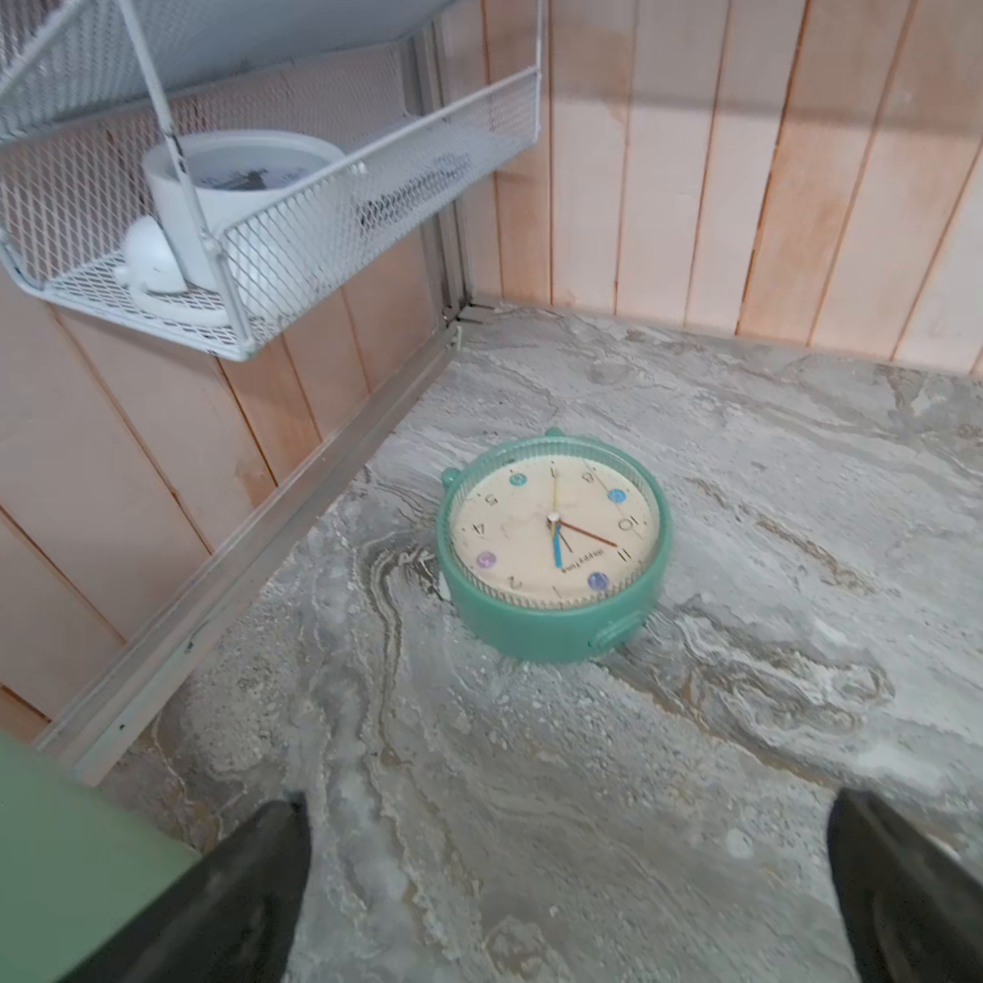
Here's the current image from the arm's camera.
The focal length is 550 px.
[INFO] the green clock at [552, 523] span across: 115 millimeters
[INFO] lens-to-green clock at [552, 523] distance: 280 millimeters
